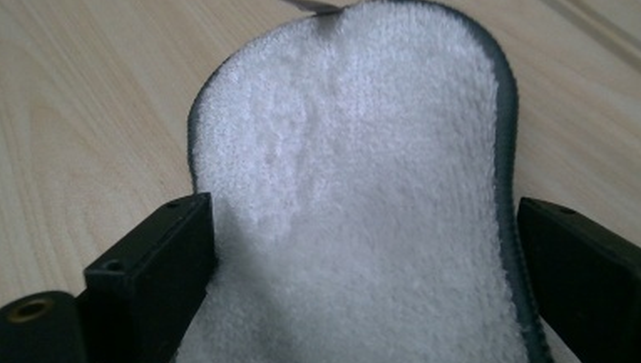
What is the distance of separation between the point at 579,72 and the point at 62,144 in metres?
0.185

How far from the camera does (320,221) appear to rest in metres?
0.089

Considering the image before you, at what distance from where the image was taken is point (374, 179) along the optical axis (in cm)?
9.1

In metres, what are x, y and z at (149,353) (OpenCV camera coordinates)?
(-0.030, 0.030, 0.063)

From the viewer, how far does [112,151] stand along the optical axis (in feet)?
0.431

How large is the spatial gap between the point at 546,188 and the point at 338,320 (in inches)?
2.99

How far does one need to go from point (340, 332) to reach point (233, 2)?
135mm

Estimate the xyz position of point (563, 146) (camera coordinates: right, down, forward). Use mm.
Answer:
(76, -11, 112)

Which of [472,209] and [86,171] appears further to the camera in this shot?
[86,171]

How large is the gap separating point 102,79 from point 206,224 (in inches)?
3.81

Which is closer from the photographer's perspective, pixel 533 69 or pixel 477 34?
pixel 477 34

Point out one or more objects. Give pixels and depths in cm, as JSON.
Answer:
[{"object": "insole", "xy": [357, 193], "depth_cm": 9.0}]

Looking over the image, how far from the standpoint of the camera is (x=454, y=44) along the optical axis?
9.7 cm

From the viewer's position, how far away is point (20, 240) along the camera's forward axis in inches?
4.84

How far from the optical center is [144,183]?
0.411ft

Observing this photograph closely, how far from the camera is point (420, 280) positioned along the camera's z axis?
0.263 feet

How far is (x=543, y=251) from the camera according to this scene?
7.9 cm

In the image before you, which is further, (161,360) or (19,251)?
(19,251)
